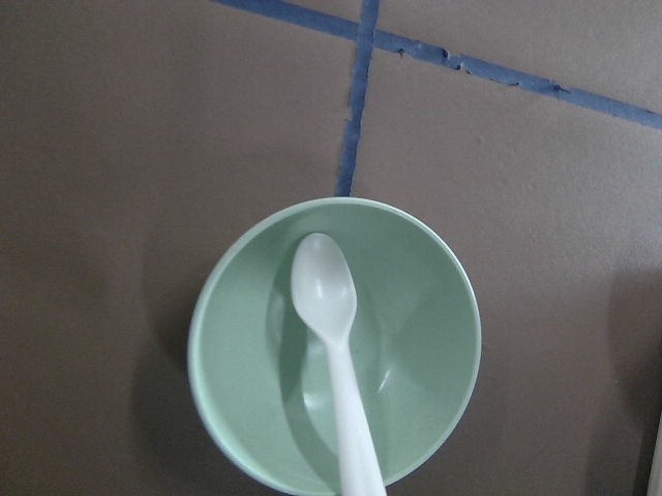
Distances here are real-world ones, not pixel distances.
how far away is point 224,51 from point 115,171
roughly 0.081m
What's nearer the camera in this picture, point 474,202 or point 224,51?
point 224,51
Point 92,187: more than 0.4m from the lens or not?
no
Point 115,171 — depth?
roughly 0.233m
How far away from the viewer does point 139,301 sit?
roughly 0.239m
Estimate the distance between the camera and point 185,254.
roughly 0.244m
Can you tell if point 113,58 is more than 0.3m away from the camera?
no
